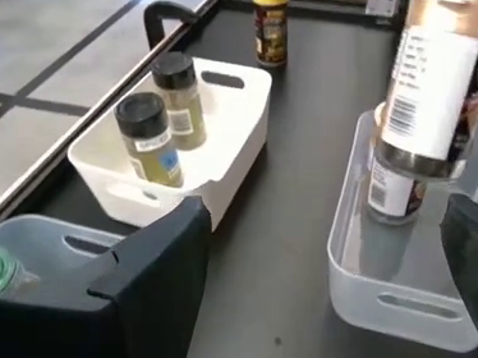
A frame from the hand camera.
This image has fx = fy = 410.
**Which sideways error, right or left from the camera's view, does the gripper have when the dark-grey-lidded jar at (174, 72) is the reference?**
right

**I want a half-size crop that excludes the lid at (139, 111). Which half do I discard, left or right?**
left

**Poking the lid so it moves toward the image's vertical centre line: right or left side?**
left

